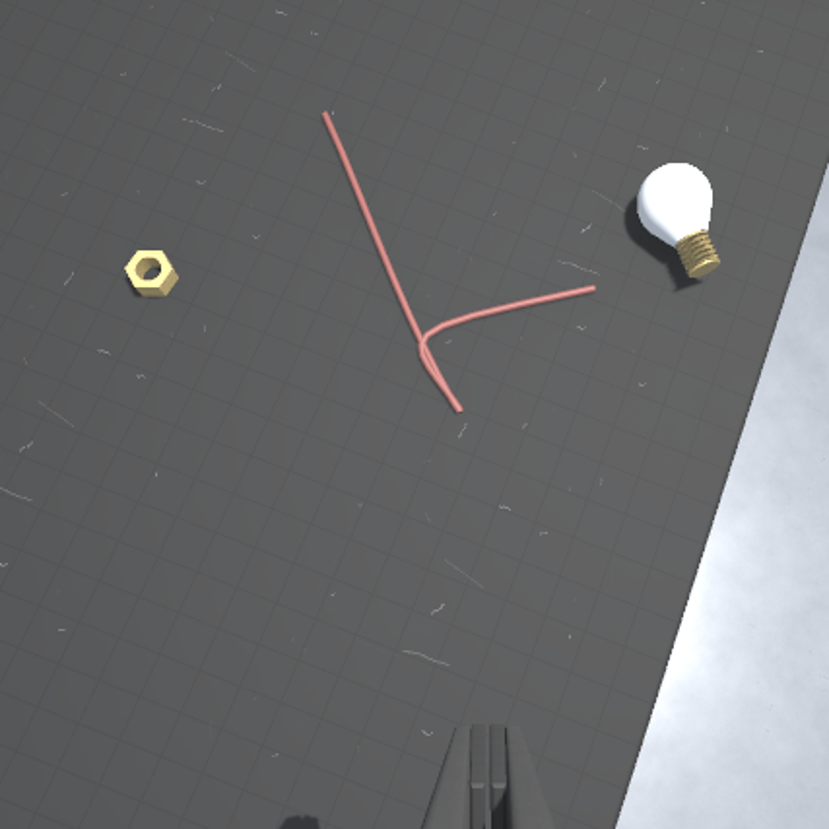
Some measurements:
Question: How far do the fingertips need to slide left or right to match up with the nut?
Answer: left by 7 in

Question: Would you say the bulb is less than 20 in from the gripper's fingertips? Answer yes or no.
Answer: yes

Question: Question for the scene: gripper goes 20 in ahead in its facing direction — is the nut still beyond it? Answer yes or no.
Answer: no

Question: Check whether the end effector's approach axis comes within 0.7 in of the spot at pixel (490,486). Answer yes or no.
Answer: no

Question: Give the distance from the end effector fingertips to the spot at pixel (596,725).
Answer: 9 in

Question: gripper to the spot at pixel (305,358): go left or go right?
Answer: left

Question: How far does the hand need to go straight ahead to be even with the spot at pixel (490,486)?
Answer: 9 in

